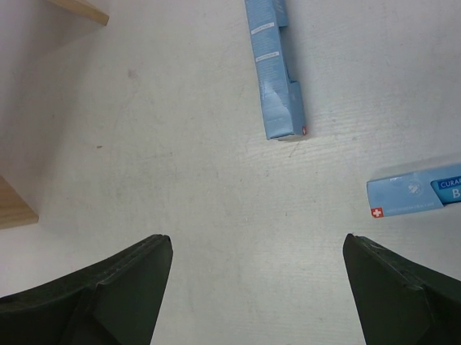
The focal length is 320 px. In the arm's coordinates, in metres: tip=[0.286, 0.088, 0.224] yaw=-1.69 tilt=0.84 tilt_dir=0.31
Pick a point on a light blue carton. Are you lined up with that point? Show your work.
Light blue carton: at (425, 190)
Spot straight below the gripper: (341, 189)
Gap right in the picture ≈ 0.081 m
Gap up in the picture ≈ 0.007 m
Picture right, in the arm's axes = (cos(yaw), sin(yaw)) = (cos(-1.69), sin(-1.69)) = (-0.119, -0.993)
Picture up, in the arm's axes = (-sin(yaw), cos(yaw)) = (0.993, -0.119)
Move = gap right × picture right + gap up × picture up = 0.081 × (-0.119, -0.993) + 0.007 × (0.993, -0.119) = (-0.003, -0.081) m
Goal = tip + move = (0.286, 0.088) + (-0.003, -0.081) = (0.283, 0.007) m
Length of the move = √((-0.003)² + (-0.081)²) = 0.081 m
Lined up (within 0.02 m)? 0.081 ≥ 0.02, so no
